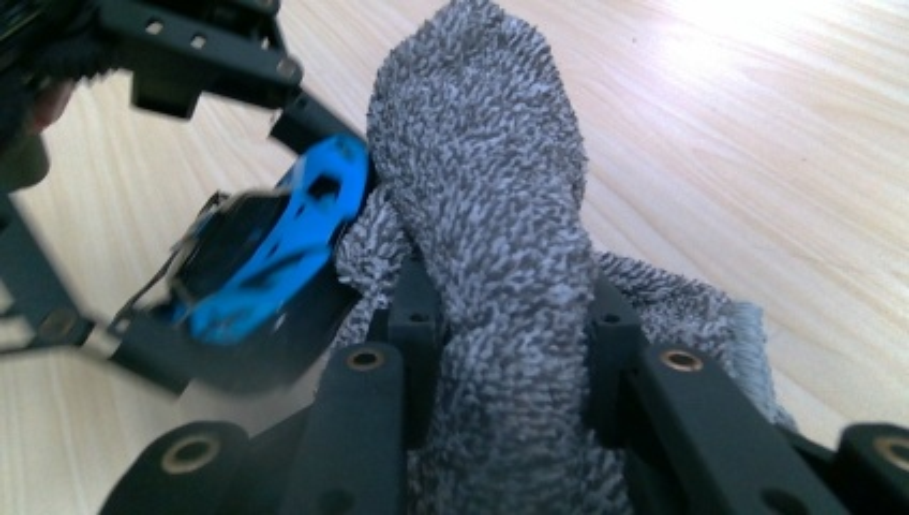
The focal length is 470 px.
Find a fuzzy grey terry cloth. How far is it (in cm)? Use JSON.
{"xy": [487, 215], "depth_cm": 8.0}
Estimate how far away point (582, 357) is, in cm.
7.5
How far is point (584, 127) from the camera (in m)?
0.266
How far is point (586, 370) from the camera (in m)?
0.075
